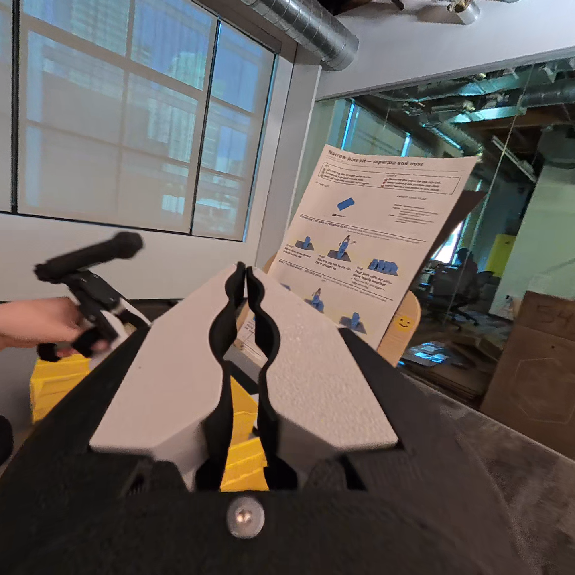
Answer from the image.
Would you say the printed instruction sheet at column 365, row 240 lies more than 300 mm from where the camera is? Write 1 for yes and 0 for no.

1

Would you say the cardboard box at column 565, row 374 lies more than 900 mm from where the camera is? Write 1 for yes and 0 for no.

1

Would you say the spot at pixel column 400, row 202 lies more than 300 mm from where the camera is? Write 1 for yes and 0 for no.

1

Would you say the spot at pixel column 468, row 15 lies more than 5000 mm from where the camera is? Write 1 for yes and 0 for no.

0

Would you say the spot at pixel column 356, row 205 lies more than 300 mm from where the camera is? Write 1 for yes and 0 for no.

1

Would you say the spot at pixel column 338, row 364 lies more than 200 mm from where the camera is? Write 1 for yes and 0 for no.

0

